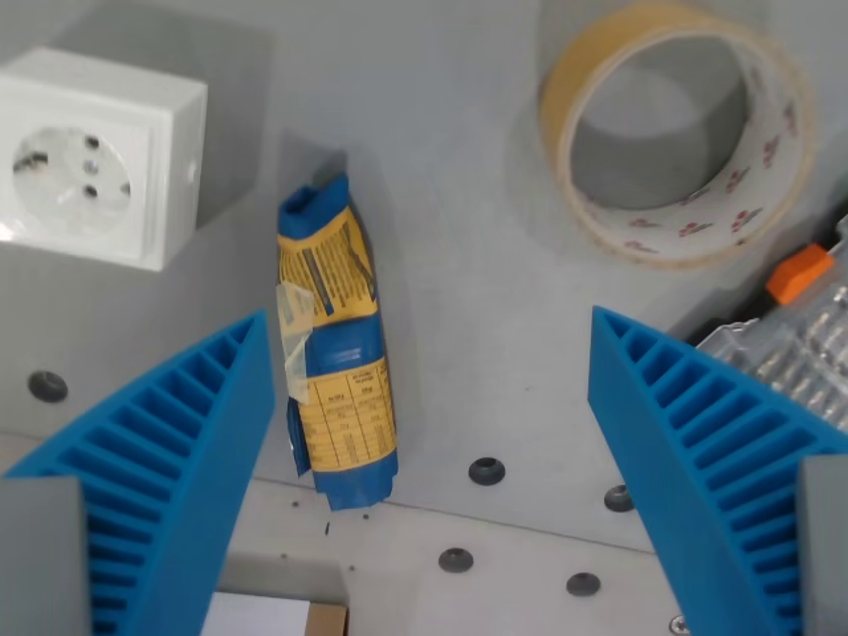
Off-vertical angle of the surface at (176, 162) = 4 deg
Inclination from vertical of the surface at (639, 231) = 0 deg
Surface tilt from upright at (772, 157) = 2 deg
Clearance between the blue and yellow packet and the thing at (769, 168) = 7.6 centimeters
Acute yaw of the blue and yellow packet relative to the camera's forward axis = 5 deg
